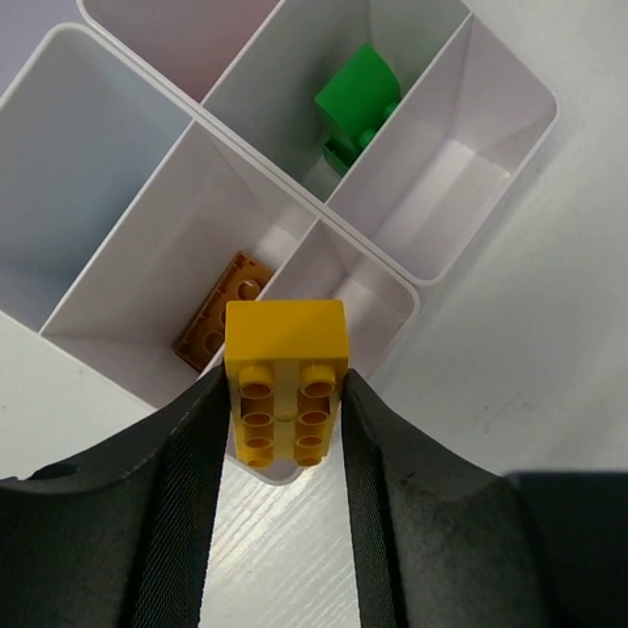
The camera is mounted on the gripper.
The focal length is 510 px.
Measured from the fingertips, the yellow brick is 21 mm away.
